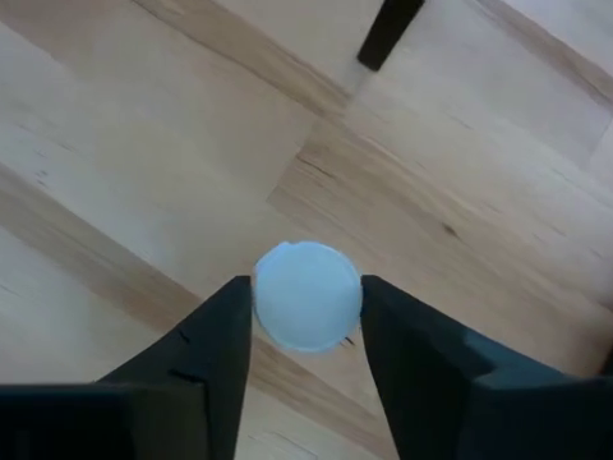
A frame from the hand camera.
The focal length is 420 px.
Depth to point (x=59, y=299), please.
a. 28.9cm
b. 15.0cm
b. 15.0cm
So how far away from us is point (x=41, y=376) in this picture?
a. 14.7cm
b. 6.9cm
a. 14.7cm
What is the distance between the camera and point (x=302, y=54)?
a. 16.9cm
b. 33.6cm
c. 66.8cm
a. 16.9cm
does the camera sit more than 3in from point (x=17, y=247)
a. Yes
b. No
a. Yes
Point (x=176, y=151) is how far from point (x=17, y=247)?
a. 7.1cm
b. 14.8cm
a. 7.1cm
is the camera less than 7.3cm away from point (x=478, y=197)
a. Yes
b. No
b. No
